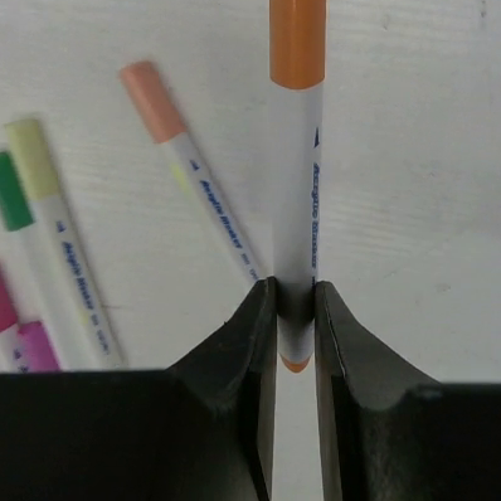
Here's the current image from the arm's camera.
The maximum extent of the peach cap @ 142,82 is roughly 1.2 in.
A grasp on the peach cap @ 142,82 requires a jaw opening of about 0.5 in.
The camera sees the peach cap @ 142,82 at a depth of 7.4 in.
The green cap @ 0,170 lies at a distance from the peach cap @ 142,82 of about 2.7 in.
